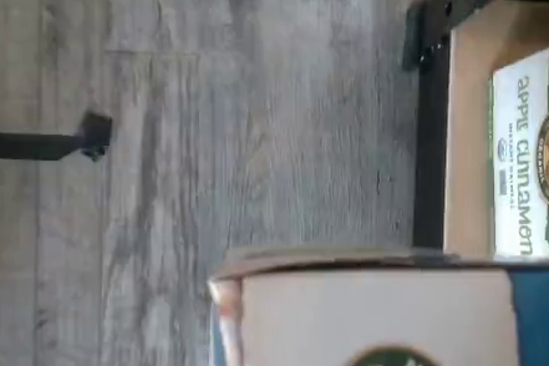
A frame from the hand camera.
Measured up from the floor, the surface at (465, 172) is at 3.1 inches.
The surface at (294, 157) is 0.0 inches above the floor.
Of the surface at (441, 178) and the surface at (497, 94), the surface at (497, 94) is higher.
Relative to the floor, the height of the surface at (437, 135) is 2.2 inches.
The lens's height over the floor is 21.9 inches.
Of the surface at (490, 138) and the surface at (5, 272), the surface at (5, 272) is lower.
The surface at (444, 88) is 2.6 inches above the floor.
